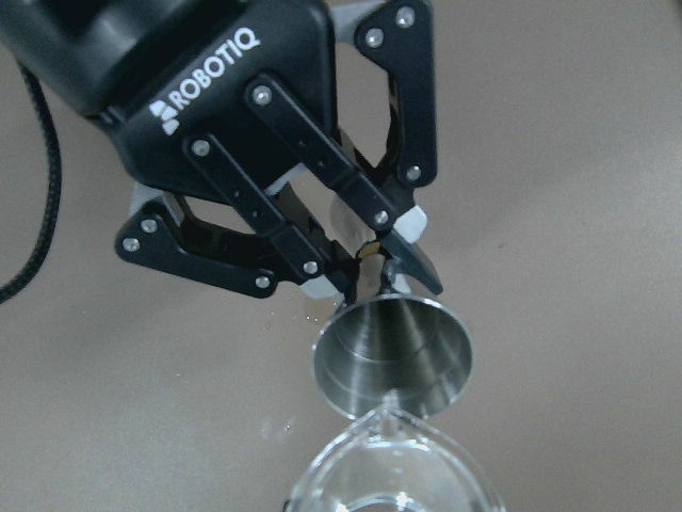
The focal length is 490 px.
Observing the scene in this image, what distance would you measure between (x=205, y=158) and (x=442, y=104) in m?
0.212

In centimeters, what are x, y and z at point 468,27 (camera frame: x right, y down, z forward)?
(7.9, -14.2, 30.9)

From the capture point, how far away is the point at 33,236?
0.348 meters

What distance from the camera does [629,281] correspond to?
12.49 inches

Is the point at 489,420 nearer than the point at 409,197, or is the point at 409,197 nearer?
the point at 409,197

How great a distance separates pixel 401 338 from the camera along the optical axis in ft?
0.601

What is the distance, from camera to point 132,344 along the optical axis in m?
0.352

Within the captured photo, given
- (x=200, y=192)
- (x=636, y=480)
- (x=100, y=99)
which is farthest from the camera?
(x=636, y=480)

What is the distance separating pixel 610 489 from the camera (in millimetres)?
333

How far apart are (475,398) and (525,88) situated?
205mm

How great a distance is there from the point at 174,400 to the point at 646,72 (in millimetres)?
380

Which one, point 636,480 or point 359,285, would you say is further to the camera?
point 636,480

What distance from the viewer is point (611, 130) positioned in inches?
12.13

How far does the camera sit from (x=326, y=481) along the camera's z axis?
14.4 centimetres

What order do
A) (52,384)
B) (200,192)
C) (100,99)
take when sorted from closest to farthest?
(100,99) → (200,192) → (52,384)

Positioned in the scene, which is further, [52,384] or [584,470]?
[52,384]

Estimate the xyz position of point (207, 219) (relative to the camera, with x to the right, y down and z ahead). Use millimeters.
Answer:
(-92, -24, 337)

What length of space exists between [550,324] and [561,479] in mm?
108

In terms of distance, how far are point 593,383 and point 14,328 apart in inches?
16.06

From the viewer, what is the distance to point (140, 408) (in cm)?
35.6

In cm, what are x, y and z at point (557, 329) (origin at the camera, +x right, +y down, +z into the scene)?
(14.2, 4.9, 32.5)

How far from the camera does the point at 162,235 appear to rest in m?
0.156

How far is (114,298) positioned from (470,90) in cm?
28.0
